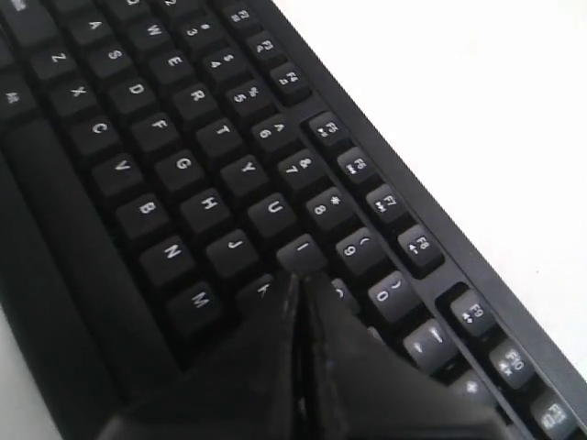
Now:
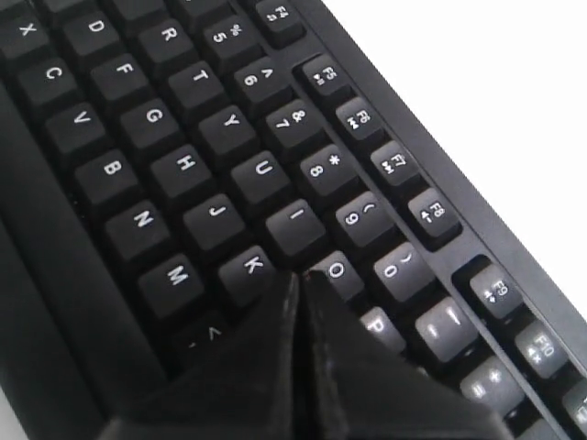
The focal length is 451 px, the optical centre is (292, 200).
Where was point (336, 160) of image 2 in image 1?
[336, 201]
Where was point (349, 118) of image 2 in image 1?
[348, 165]
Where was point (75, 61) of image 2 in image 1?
[118, 119]
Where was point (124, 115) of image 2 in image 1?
[158, 163]
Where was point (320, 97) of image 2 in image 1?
[323, 147]
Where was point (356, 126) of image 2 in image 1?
[354, 172]
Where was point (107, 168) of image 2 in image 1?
[143, 208]
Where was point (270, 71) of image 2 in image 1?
[281, 126]
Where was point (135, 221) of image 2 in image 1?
[165, 253]
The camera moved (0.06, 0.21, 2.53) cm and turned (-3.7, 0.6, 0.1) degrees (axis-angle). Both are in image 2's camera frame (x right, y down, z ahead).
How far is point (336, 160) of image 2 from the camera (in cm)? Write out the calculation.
Same point in image 1: (336, 201)
Lens distortion: small
With the camera's turn undone = (336, 201) rotated by (3.7, -0.6, -0.1) degrees = (331, 172)
Disparity in y = 172 - 160 = 12 px
Pixels from centre = 172 - 200 = -28 px
Depth = (focal length × move down - pixels from centre × move ahead) / disparity = (451 × 0.21 - (-28) × 2.53) / 12 = (94.71 - (-70.84)) / 12 = 165.55 / 12 = 13.8 cm
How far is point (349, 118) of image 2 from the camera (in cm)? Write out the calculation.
Same point in image 1: (348, 165)
Lens distortion: small
With the camera's turn undone = (348, 165) rotated by (3.7, -0.6, -0.1) degrees = (344, 135)
Disparity in y = 135 - 118 = 17 px
Pixels from centre = 135 - 200 = -65 px
Depth = (focal length × move down - pixels from centre × move ahead) / disparity = (451 × 0.21 - (-65) × 2.53) / 17 = (94.71 - (-164.45)) / 17 = 259.16 / 17 = 15.2 cm
